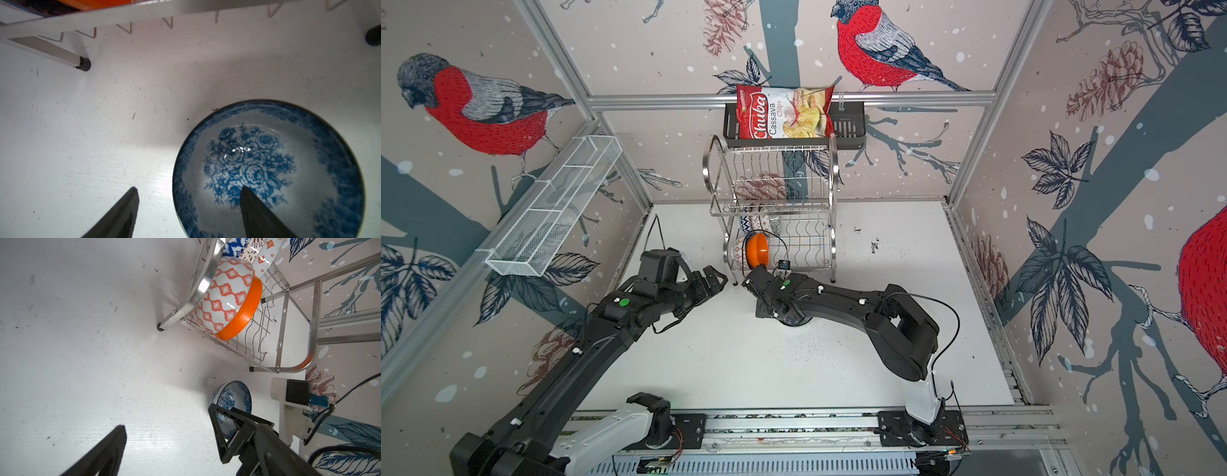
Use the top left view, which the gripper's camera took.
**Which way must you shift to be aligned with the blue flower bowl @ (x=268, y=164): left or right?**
right

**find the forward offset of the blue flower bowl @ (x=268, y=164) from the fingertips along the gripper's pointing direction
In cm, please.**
3.3 cm

